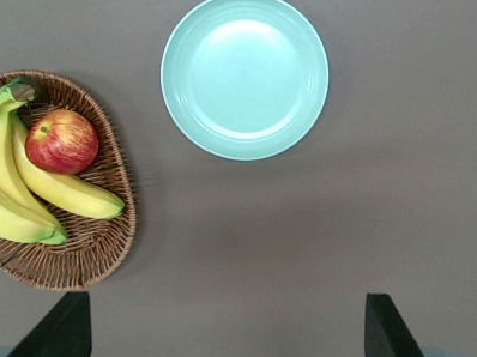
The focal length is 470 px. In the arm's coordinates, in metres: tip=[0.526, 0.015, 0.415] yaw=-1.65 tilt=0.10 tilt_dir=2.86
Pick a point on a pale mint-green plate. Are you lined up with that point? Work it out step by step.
Pale mint-green plate: at (246, 74)
Spot straight below the gripper: (257, 115)
Error right in the picture ≈ -0.012 m
Error up in the picture ≈ 0.049 m
Picture right, in the arm's axes = (cos(yaw), sin(yaw)) = (cos(-1.65), sin(-1.65)) = (-0.079, -0.997)
Picture up, in the arm's axes = (-sin(yaw), cos(yaw)) = (0.997, -0.079)
Move = error right · picture right + error up · picture up = -0.012 · (-0.079, -0.997) + 0.049 · (0.997, -0.079) = (0.050, 0.008) m
New position = tip + move = (0.526, 0.015) + (0.050, 0.008) = (0.576, 0.023) m
Distance to move = √(0.050² + 0.008²) = 0.051 m
Lined up (within 0.02 m)? 0.051 ≥ 0.02, so no
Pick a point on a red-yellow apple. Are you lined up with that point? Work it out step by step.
Red-yellow apple: at (61, 140)
Spot straight below the gripper: (257, 115)
Error right in the picture ≈ -0.218 m
Error up in the picture ≈ -0.014 m
Picture right, in the arm's axes = (cos(yaw), sin(yaw)) = (cos(-1.65), sin(-1.65)) = (-0.079, -0.997)
Picture up, in the arm's axes = (-sin(yaw), cos(yaw)) = (0.997, -0.079)
Move = error right · picture right + error up · picture up = -0.218 · (-0.079, -0.997) + (-0.014) · (0.997, -0.079) = (0.003, 0.218) m
New position = tip + move = (0.526, 0.015) + (0.003, 0.218) = (0.529, 0.233) m
Distance to move = √(0.003² + 0.218²) = 0.218 m
Lined up (within 0.02 m)? 0.218 ≥ 0.02, so no
